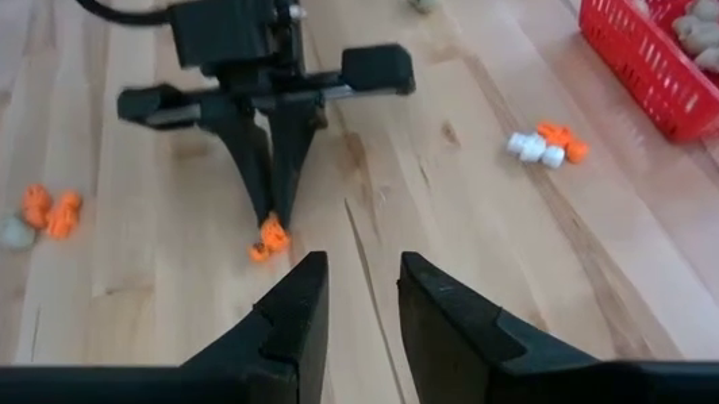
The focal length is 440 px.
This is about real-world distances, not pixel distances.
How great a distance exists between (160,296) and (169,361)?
42 mm

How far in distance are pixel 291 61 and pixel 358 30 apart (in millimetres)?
143

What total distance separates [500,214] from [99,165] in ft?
0.964

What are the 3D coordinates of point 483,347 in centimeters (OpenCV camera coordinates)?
(1.8, 2.1, 6.5)

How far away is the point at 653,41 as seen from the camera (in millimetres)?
278

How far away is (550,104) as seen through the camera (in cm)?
32.1

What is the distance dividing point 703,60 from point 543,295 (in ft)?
0.674

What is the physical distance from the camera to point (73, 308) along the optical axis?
266 millimetres

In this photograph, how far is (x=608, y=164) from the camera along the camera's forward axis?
29.3cm

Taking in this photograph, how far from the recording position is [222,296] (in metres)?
0.265

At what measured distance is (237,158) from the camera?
272 mm

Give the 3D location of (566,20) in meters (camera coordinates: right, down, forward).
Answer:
(0.167, -0.146, 0.364)

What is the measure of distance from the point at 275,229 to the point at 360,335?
0.084m

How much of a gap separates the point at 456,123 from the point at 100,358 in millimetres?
277

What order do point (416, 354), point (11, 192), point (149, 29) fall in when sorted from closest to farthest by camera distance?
point (416, 354) → point (11, 192) → point (149, 29)

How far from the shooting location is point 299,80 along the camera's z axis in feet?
0.876

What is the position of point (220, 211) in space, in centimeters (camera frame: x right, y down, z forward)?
(-9.5, 0.6, 29.6)

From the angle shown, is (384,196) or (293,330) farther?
(384,196)

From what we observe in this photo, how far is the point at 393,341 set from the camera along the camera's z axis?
0.245m

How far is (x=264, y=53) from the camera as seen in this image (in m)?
0.219

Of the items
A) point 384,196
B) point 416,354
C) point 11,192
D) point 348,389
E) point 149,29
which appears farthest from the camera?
point 149,29

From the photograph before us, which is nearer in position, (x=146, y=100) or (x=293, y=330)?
(x=293, y=330)
